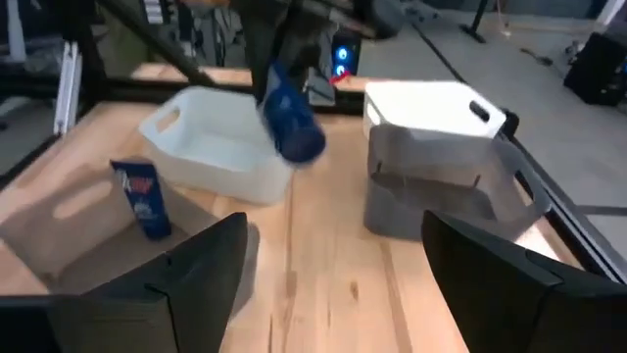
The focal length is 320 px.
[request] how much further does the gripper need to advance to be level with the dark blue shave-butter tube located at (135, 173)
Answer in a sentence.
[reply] The fingertips would come level with the dark blue shave-butter tube located at (135, 173) after a forward move of 0.195 meters.
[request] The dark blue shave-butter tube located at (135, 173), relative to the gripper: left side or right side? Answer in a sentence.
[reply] With respect to the fingers, the dark blue shave-butter tube located at (135, 173) is located on the left.
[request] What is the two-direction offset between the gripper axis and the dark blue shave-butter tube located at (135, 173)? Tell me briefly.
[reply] Move 0.183 meters left and 0.053 meters down.
